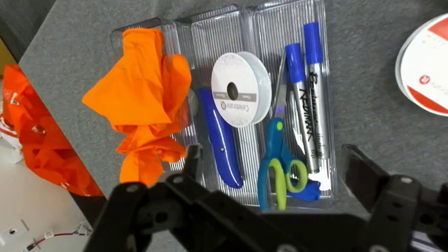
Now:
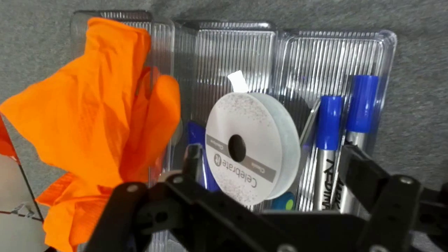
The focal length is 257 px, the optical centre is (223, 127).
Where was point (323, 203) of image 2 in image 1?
[306, 122]
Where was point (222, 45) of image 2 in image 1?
[209, 29]
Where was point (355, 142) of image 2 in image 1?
[314, 71]
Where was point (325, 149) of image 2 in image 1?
[297, 82]
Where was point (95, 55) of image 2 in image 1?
[133, 52]
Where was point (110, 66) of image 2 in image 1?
[142, 56]
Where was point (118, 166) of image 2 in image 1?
[163, 108]
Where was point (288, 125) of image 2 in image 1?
[258, 64]
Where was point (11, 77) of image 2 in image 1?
[61, 100]
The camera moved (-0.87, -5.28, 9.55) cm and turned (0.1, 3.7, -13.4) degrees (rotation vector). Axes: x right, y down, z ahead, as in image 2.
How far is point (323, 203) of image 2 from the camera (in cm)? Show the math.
In image 1: (306, 122)
Lens distortion: small
With the camera's turn undone = (306, 122) rotated by (-0.1, -3.7, 13.4) degrees = (287, 140)
Parallax in y = 140 − 203 = -63 px
Pixels from centre = 140 − 127 = 13 px
Depth = (focal length × move down − pixels from centre × move ahead) ÷ parallax = (257 × (-5.28) − 13 × 9.55) ÷ (-63) = (-1356.96 − 124.15) ÷ (-63) = -1481.11 ÷ (-63) = 23.5 cm
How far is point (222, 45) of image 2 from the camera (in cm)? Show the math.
In image 1: (209, 29)
Lens distortion: small
With the camera's turn undone = (209, 29) rotated by (-0.1, -3.7, 13.4) degrees = (216, 27)
Parallax in y = 27 − 45 = -18 px
Pixels from centre = 27 − 127 = -100 px
Depth = (focal length × move down − pixels from centre × move ahead) ÷ parallax = (257 × (-5.28) − (-100) × 9.55) ÷ (-18) = (-1356.96 − (-955)) ÷ (-18) = -401.96 ÷ (-18) = 22.3 cm
